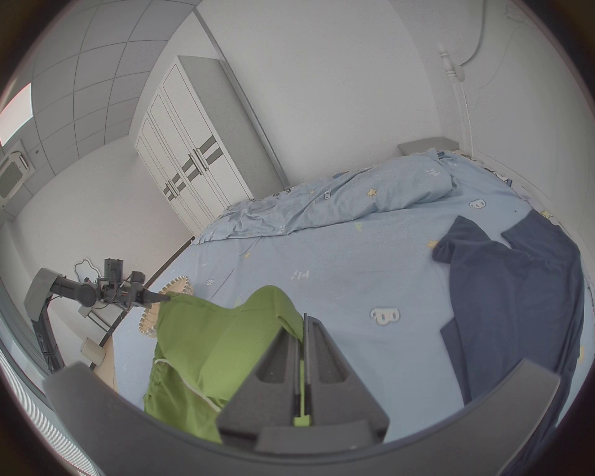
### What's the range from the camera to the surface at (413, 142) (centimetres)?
Around 97 centimetres

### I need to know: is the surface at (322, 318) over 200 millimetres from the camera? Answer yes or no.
Yes

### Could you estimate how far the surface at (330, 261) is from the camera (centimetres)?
Around 41 centimetres

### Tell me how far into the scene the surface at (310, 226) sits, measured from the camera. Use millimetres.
Around 583 millimetres

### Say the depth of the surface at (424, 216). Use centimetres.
Around 37 centimetres

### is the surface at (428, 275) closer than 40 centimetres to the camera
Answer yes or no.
Yes

